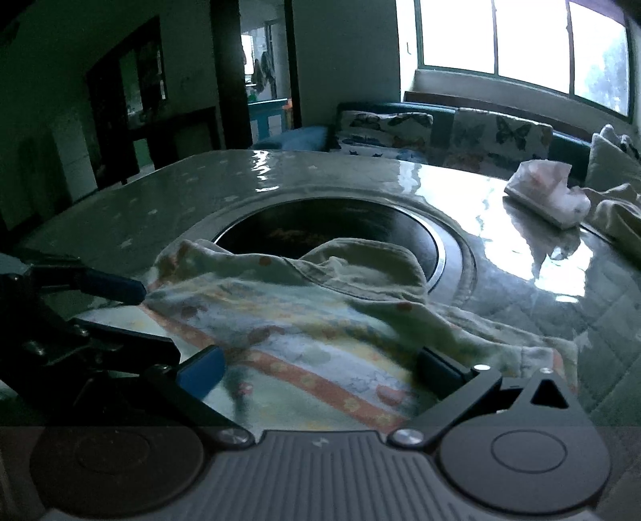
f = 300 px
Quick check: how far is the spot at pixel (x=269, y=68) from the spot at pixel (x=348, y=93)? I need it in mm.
I'd say 2356mm.
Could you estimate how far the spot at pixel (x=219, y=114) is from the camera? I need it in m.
2.307m, roughly.
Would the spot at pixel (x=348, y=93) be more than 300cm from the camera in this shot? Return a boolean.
False
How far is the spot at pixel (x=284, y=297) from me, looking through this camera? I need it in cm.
It's 19.2cm away.
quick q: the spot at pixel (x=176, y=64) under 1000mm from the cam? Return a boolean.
False
